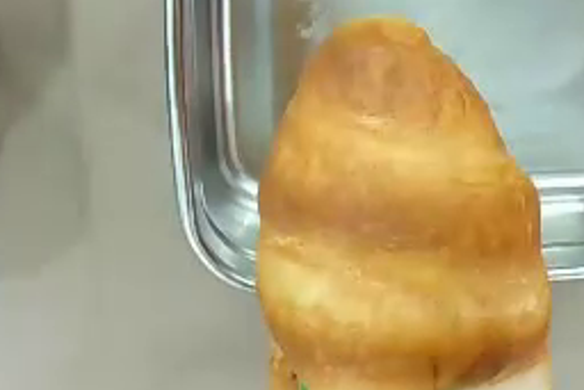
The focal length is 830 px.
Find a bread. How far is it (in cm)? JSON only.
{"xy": [402, 274], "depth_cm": 12.2}
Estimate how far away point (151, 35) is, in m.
0.261
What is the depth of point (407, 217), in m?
0.122
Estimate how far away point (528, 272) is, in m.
0.132
